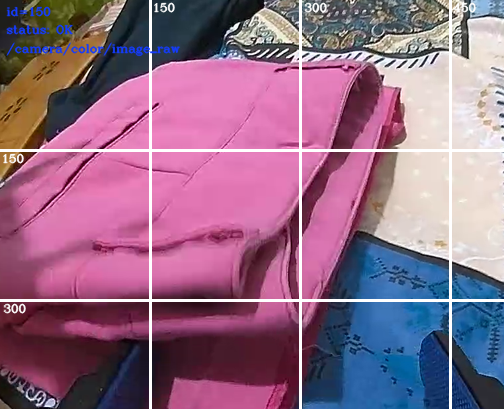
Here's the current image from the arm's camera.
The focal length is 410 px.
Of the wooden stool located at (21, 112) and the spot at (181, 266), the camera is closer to the spot at (181, 266).
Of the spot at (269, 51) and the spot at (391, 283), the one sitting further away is the spot at (269, 51).
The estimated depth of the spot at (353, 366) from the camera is 13 centimetres.
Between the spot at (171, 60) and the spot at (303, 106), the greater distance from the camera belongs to the spot at (171, 60).
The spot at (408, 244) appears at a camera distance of 18 centimetres.
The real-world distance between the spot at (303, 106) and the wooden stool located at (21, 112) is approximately 75 centimetres.
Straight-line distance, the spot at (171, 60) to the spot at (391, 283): 33 centimetres.
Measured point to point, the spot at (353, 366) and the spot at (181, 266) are 7 centimetres apart.
